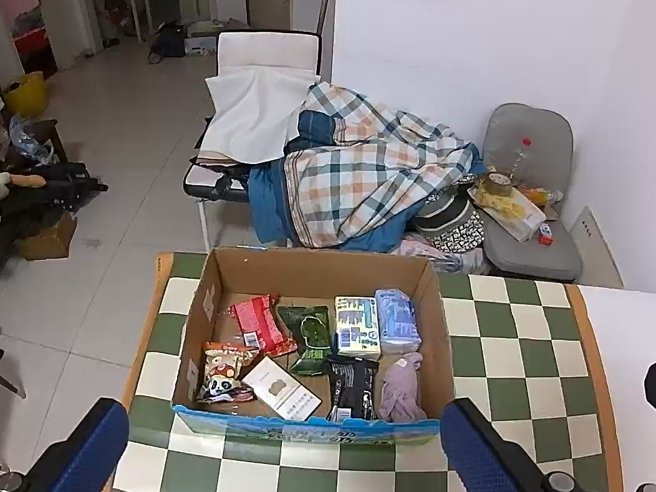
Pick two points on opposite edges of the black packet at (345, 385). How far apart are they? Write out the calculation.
Actual size: about 6.3 cm
Opposite edges: (329, 385), (374, 386)
Size in pixels = sqrt((374 - 329)^2 + (386 - 385)^2) = 45 px
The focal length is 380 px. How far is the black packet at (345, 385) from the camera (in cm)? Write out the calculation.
Distance = focal length * actual size / size in pixels = 380 * 6.3 / 45 = 53.2 cm
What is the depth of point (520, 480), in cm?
6.6
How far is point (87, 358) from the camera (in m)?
1.358
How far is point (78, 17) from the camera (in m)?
3.104
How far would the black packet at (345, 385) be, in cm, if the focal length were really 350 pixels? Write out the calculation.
Distance = focal length * actual size / size in pixels = 350 * 6.3 / 45 = 49.0 cm
